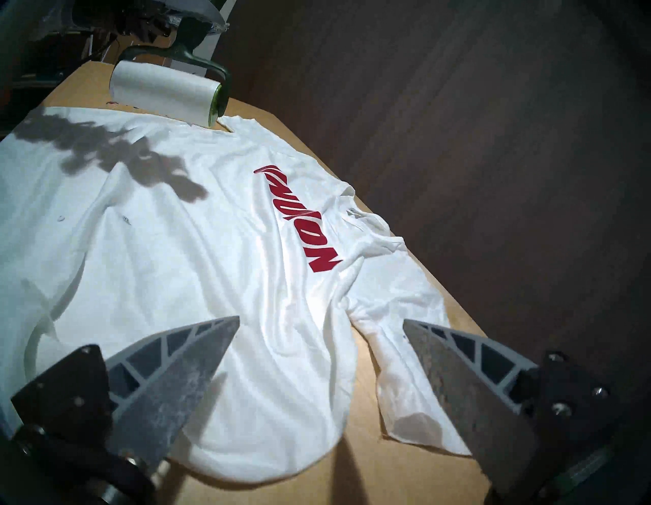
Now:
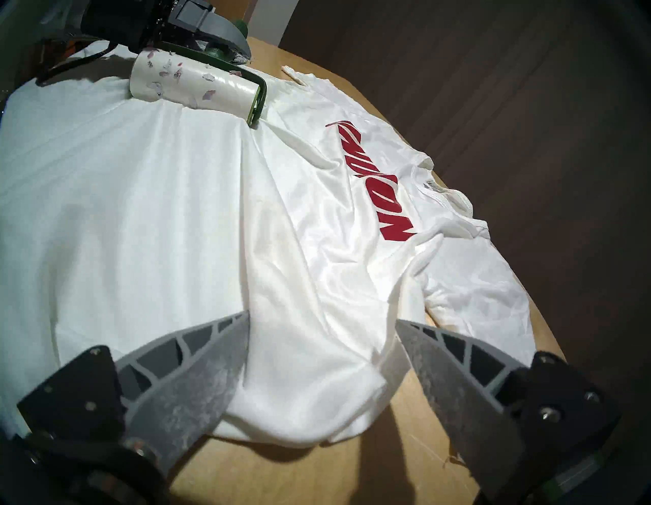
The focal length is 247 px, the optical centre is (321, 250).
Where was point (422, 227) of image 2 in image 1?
[345, 254]
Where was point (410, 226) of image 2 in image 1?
[335, 255]
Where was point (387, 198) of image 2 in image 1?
[314, 233]
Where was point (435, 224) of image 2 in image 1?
[355, 250]
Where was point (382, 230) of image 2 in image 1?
[310, 264]
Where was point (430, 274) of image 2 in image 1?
[353, 294]
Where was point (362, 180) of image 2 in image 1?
[291, 221]
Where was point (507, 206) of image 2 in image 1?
[428, 211]
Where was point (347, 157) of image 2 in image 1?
[276, 200]
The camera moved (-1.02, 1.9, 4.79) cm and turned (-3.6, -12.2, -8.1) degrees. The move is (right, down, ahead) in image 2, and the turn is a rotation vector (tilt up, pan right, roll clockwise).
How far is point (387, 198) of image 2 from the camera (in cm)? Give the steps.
In image 1: (314, 233)
Lens distortion: small
Without the rotation = (314, 233) rotated by (3.6, 12.2, 8.1) degrees = (371, 220)
Disparity in y = 220 − 198 = 22 px
Pixels from centre = 220 − 250 = -30 px
Depth = (focal length × move down − pixels from centre × move ahead) ÷ disparity = (247 × 1.9 − (-30) × 4.79) ÷ 22 = (469.3 − (-143.7)) ÷ 22 = 613 ÷ 22 = 27.9 cm
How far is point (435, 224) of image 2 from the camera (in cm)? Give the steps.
In image 1: (355, 250)
Lens distortion: small
Without the rotation = (355, 250) rotated by (3.6, 12.2, 8.1) degrees = (412, 243)
Disparity in x = 412 − 435 = -23 px
Pixels from centre = 412 − 321 = 91 px
Depth = (focal length × move right − pixels from centre × move ahead) ÷ disparity = (247 × (-1.02) − 91 × 4.79) ÷ (-23) = (-251.94 − 435.89) ÷ (-23) = -687.83 ÷ (-23) = 29.9 cm
